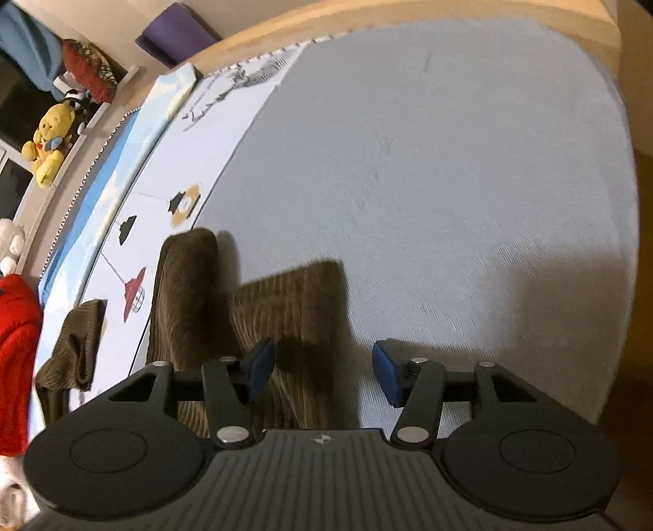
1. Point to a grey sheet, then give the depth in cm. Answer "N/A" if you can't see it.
449,163, 19.0 centimeters
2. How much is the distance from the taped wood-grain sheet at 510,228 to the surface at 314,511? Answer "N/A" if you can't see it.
N/A
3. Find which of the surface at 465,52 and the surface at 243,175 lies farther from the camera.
The surface at 243,175.
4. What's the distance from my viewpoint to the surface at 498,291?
14.9 centimeters.
